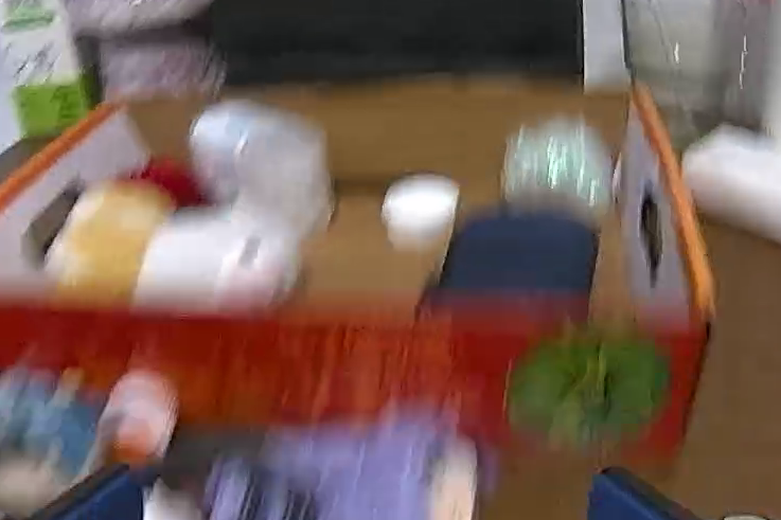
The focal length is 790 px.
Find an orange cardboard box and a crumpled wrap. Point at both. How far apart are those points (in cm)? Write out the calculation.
Orange cardboard box: at (262, 346), depth ≈ 27.6 cm
Crumpled wrap: at (554, 156), depth ≈ 40.8 cm
Difference in the image plane ≈ 16.4 cm
Depth difference = 40.8 - 27.6 = 13.2 cm
Distance = sqrt(difference in the image plane^2 + depth difference^2) = sqrt(16.4^2 + 13.2^2) = 21.1 cm
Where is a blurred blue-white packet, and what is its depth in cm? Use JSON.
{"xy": [27, 441], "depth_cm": 27.3}
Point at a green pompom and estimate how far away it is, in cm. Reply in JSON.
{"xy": [587, 377], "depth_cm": 25.8}
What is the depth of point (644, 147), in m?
0.376
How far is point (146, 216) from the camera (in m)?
0.369
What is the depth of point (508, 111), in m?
0.435
